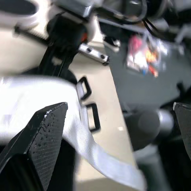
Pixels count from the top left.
[INFO] estimated depth of the point at (126, 150) (millimeters): 201
[INFO] farther from viewpoint the loose strap at (94, 154) vs the point at (55, 126): loose strap at (94, 154)
[INFO] the point at (65, 110) distance from viewpoint (millimeters): 101
[INFO] depth at the point at (109, 124) (millimeters): 221
[INFO] extra depth of the point at (86, 53) over the point at (25, 129) (millimeters): 139
